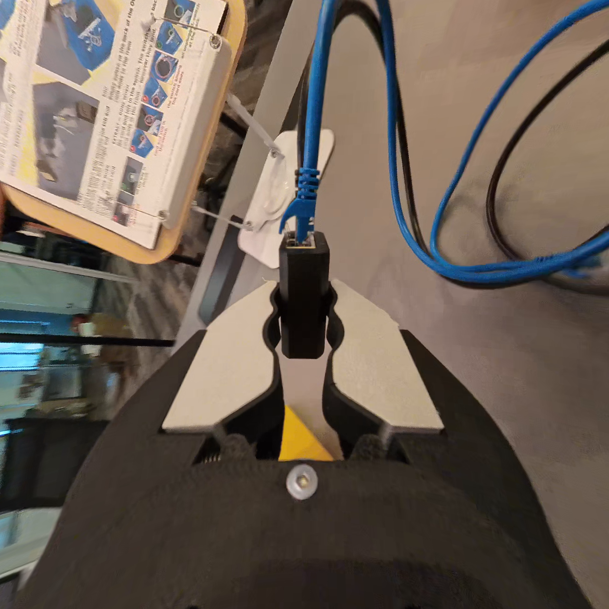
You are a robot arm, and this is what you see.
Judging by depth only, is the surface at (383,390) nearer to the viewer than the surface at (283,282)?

yep

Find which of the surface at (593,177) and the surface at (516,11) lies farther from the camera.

the surface at (516,11)

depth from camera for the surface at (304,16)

About 48.2 cm from the camera.

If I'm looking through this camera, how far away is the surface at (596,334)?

The surface at (596,334) sits about 17.3 cm away.

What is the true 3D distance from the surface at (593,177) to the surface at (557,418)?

Roughly 17.5 cm in a straight line.

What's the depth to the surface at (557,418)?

Somewhere near 18.0 cm.

